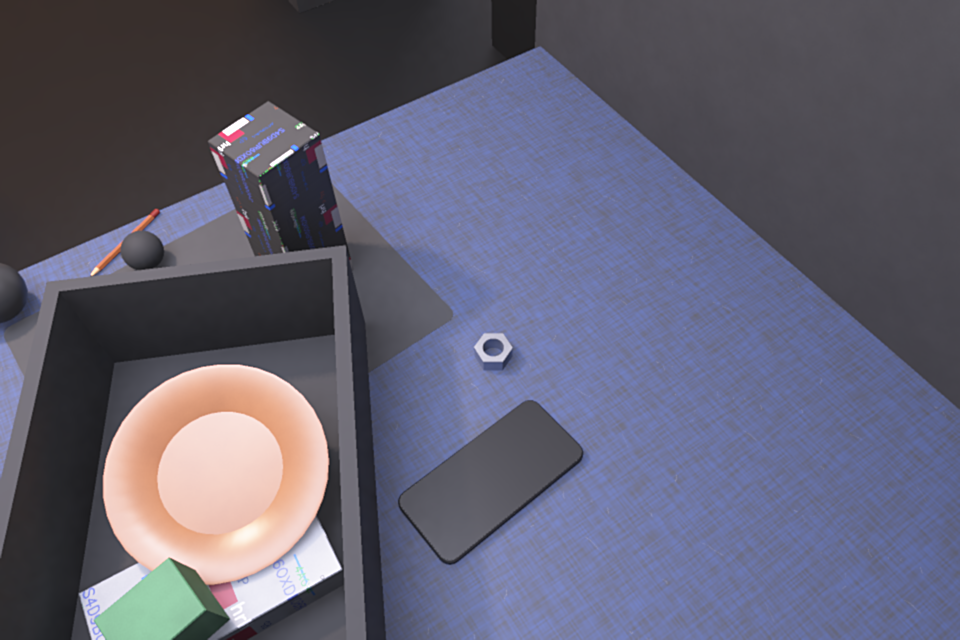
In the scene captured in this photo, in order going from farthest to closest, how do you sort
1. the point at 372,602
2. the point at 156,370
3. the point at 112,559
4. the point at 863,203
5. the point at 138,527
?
the point at 156,370
the point at 863,203
the point at 112,559
the point at 138,527
the point at 372,602

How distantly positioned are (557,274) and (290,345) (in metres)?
0.284

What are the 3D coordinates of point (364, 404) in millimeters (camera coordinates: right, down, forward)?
(-101, 74, 674)

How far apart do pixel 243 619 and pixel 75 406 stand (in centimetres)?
24.4

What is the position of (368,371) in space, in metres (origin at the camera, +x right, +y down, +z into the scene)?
(-0.108, 0.050, 0.752)

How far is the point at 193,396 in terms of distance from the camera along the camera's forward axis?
0.649 m

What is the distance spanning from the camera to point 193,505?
625 millimetres

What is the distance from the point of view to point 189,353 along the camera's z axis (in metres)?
0.766

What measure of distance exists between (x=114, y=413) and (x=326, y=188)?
29.2cm

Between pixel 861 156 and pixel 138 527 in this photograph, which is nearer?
pixel 138 527

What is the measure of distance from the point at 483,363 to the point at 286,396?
7.45 inches

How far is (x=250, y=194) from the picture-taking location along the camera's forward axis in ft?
2.238

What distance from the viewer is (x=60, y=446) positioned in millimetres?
635

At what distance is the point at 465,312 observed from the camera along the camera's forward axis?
79.0 centimetres

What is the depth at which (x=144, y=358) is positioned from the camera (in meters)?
0.762

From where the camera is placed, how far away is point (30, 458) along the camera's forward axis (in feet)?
1.926

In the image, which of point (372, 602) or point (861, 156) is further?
point (861, 156)
